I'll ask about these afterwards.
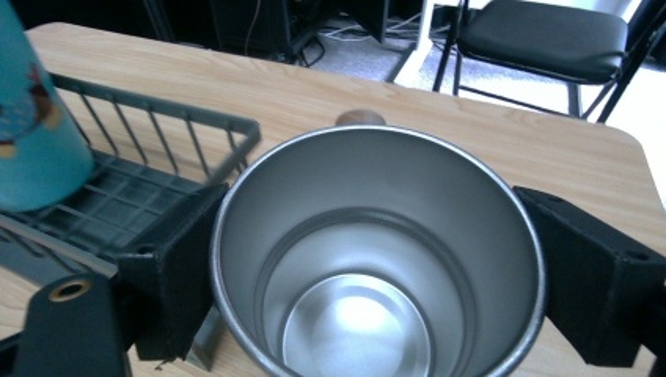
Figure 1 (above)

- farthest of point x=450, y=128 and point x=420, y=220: point x=450, y=128
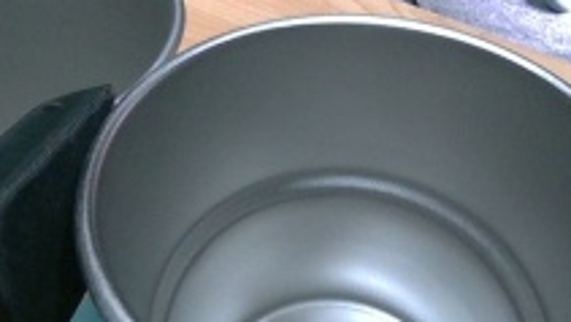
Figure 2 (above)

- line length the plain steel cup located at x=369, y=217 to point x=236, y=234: 2.8cm
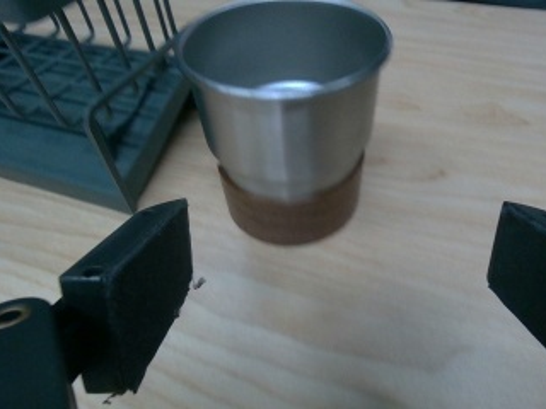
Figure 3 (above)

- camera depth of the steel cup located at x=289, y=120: 11.8cm
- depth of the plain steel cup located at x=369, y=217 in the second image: 12.4cm
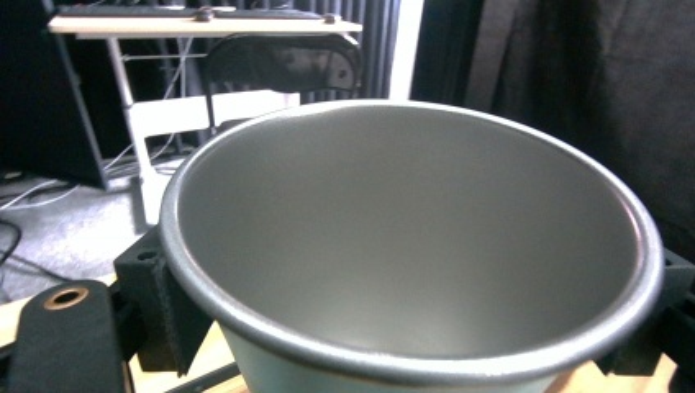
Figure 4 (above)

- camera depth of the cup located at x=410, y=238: 13.6cm
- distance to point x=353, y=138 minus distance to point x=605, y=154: -97.2cm
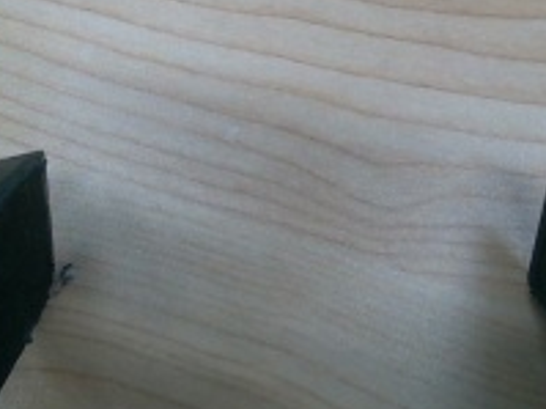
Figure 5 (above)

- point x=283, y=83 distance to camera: 11.7cm
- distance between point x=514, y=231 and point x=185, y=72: 6.8cm
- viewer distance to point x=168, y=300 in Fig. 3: 8.0cm
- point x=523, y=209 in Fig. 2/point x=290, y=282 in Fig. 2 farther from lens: point x=290, y=282 in Fig. 2
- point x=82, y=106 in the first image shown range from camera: 37.2cm
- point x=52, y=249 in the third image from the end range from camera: 18.5cm
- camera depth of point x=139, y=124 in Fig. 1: 34.6cm
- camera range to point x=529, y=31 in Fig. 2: 135.1cm
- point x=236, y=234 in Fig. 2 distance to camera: 11.9cm
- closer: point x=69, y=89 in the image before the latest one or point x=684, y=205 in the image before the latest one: point x=684, y=205 in the image before the latest one
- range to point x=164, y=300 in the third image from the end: 7.9cm
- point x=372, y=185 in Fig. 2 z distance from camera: 12.2cm
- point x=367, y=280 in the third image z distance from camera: 15.9cm
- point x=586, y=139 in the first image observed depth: 31.5cm
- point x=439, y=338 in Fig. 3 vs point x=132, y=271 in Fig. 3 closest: point x=132, y=271 in Fig. 3
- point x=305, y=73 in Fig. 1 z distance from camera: 41.3cm
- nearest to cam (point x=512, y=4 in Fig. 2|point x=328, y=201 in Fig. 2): point x=328, y=201 in Fig. 2
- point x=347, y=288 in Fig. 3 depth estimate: 15.7cm
